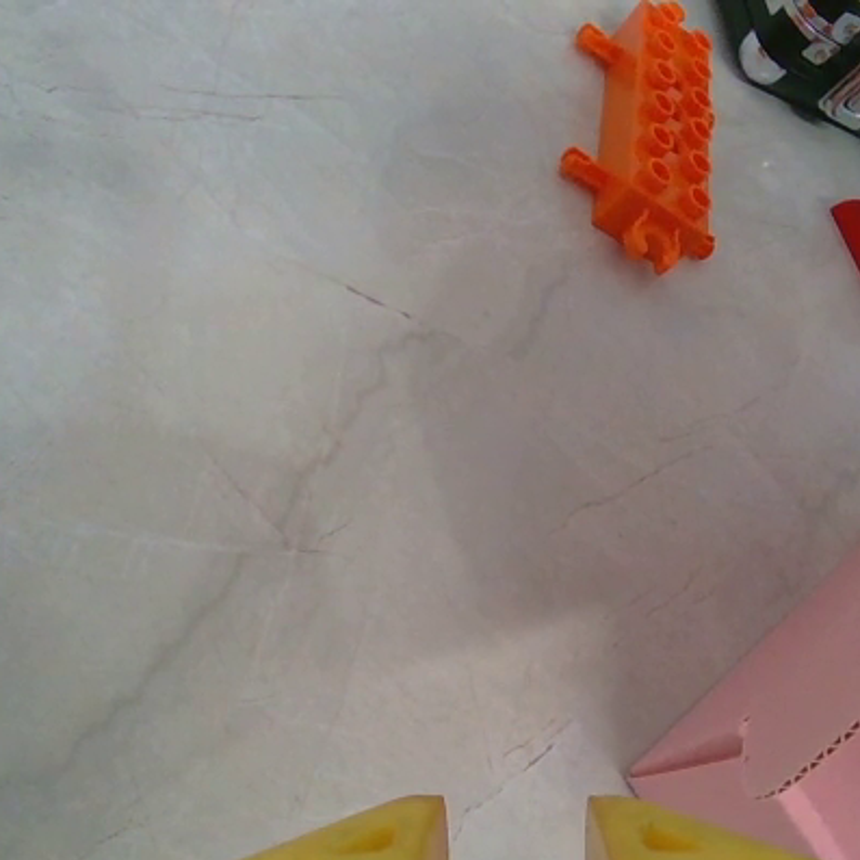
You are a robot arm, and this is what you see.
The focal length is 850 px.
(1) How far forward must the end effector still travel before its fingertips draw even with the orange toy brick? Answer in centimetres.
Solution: 20.2
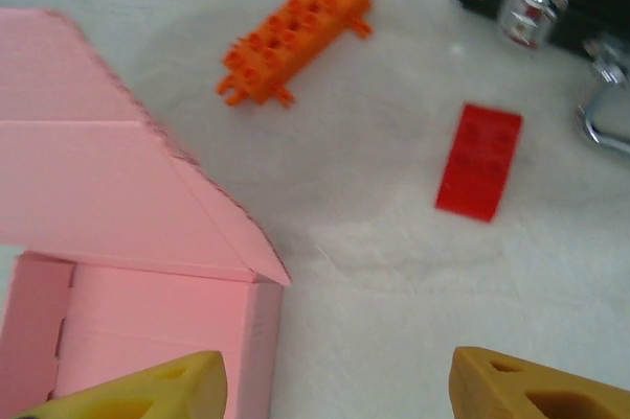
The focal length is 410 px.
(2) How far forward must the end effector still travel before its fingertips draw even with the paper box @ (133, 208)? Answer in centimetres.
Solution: 8.5
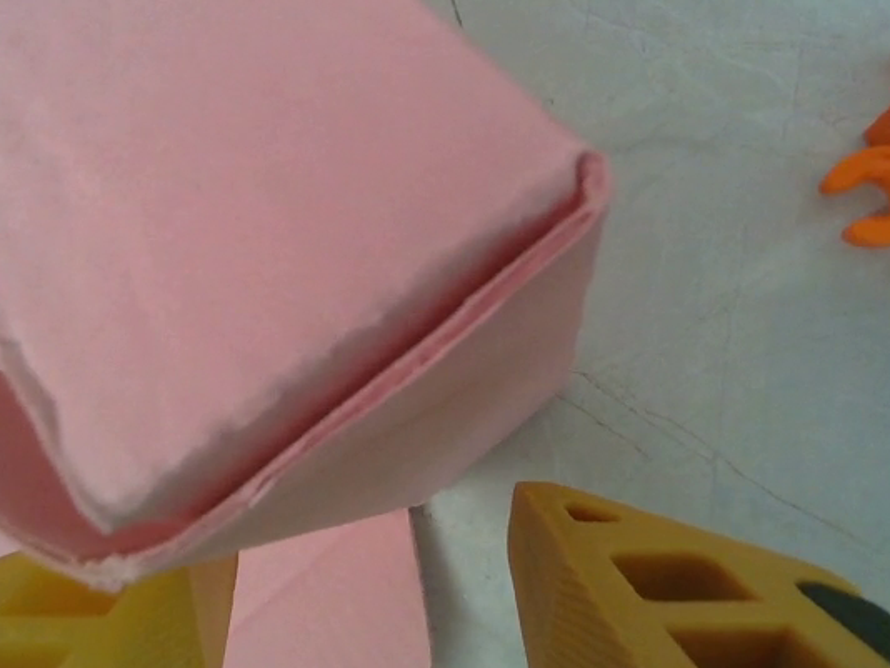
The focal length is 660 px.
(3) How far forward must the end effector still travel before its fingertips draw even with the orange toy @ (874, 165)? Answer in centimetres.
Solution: 4.7
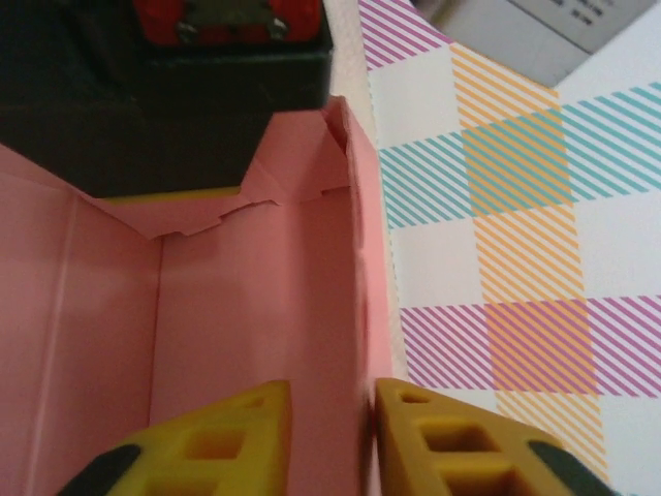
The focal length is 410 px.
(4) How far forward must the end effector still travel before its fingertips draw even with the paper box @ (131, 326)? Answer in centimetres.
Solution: 6.0
